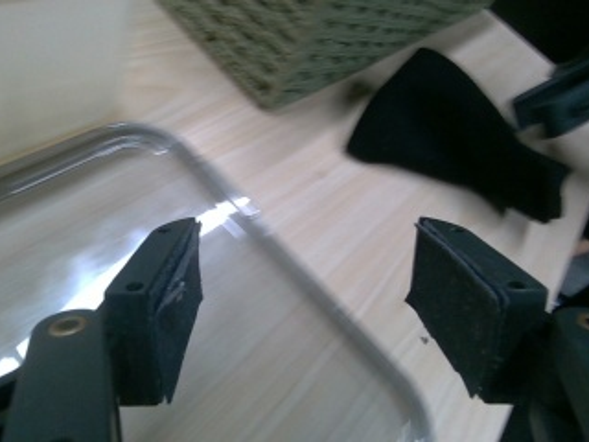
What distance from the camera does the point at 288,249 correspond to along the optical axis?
194mm

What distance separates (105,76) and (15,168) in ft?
0.174

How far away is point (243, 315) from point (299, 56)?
135mm

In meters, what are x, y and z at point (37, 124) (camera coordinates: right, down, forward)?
(-0.102, -0.039, 0.152)

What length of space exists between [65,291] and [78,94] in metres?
0.079

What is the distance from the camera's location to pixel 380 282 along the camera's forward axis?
0.209 metres

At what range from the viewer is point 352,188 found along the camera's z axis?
23.4 centimetres

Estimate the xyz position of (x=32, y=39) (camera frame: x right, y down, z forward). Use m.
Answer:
(-0.083, -0.057, 0.121)

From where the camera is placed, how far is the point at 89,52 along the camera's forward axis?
0.142m

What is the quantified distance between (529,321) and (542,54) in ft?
1.781

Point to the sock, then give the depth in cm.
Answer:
(448, 139), 28.5 cm

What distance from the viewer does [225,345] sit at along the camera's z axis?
6.24 inches

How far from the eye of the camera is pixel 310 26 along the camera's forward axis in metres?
0.194

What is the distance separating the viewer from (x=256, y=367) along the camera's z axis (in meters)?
0.159

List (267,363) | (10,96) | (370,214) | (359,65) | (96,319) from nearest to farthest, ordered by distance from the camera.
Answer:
(96,319) < (10,96) < (267,363) < (370,214) < (359,65)

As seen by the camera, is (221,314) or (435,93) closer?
(221,314)

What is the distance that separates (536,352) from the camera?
0.072m

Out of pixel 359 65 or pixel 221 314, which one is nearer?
pixel 221 314
